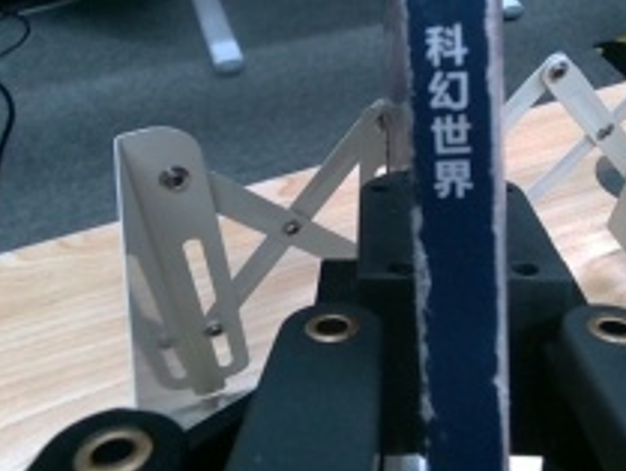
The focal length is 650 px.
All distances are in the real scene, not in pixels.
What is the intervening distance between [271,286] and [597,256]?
190 mm

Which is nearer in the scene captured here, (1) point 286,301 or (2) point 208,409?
(2) point 208,409

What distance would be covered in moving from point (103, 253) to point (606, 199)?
30.8cm

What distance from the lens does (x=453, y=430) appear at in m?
0.062

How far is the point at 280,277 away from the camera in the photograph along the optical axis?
1.219ft

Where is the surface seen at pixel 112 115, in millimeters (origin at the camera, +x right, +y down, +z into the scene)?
(-441, -268, 1472)

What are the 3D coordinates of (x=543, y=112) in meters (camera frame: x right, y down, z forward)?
(0.168, -0.089, 0.454)

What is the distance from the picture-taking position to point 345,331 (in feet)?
0.243

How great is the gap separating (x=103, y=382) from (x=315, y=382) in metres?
0.297

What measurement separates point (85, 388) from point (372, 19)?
1522 millimetres

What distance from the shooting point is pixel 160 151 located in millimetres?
206

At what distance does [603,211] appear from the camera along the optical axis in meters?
0.391

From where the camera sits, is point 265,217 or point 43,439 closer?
point 265,217

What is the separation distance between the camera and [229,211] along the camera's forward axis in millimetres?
239

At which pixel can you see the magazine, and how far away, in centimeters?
[456, 130], 5.4 centimeters

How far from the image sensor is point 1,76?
1578 millimetres

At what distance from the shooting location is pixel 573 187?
406 mm
